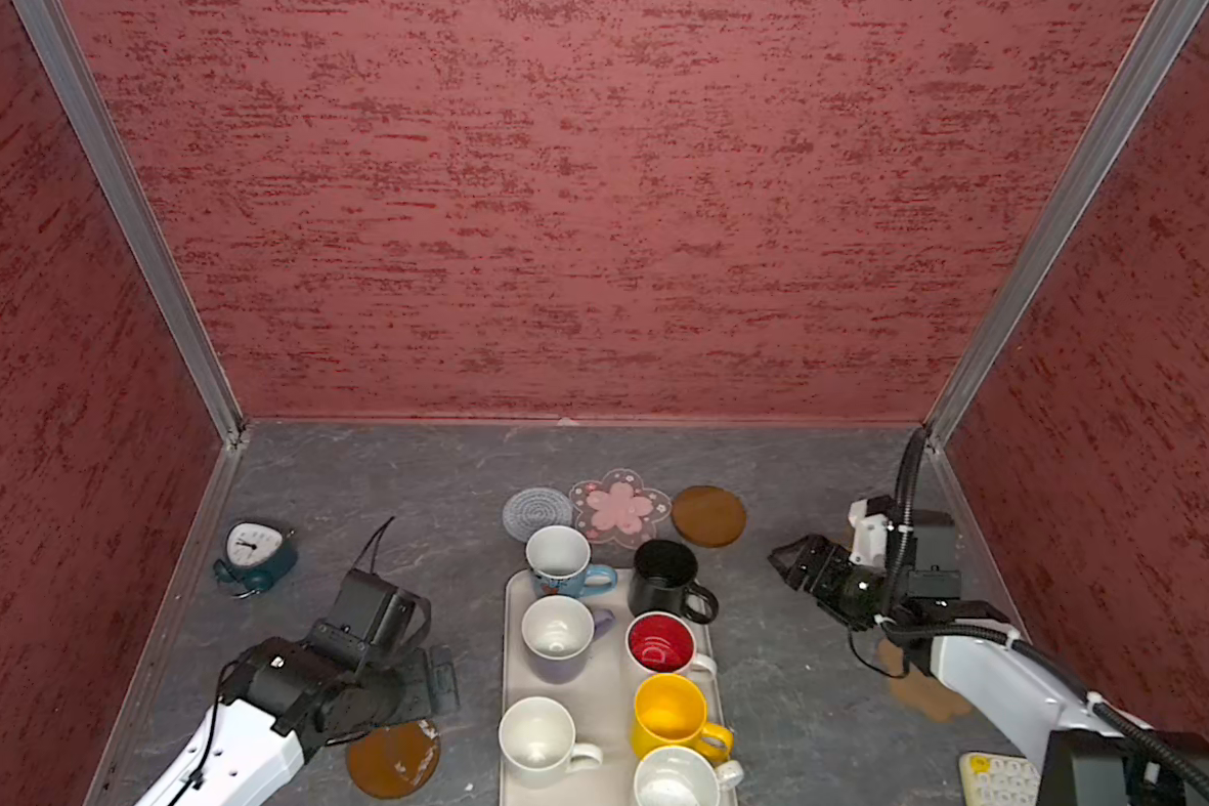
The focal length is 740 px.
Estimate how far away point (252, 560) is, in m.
1.020
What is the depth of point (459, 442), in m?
1.220
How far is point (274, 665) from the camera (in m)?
0.542
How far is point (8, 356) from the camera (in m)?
0.772
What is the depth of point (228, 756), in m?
0.490
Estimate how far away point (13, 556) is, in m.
0.777
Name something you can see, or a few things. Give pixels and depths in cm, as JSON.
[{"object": "grey round coaster", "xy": [526, 511], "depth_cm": 111.9}, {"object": "brown wooden coaster", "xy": [709, 516], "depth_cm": 111.7}, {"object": "blue floral mug", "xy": [557, 554], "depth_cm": 100.2}, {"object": "red interior mug", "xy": [658, 641], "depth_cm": 95.6}, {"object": "black mug", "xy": [662, 568], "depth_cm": 95.4}, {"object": "beige serving tray", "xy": [623, 752], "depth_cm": 87.7}]
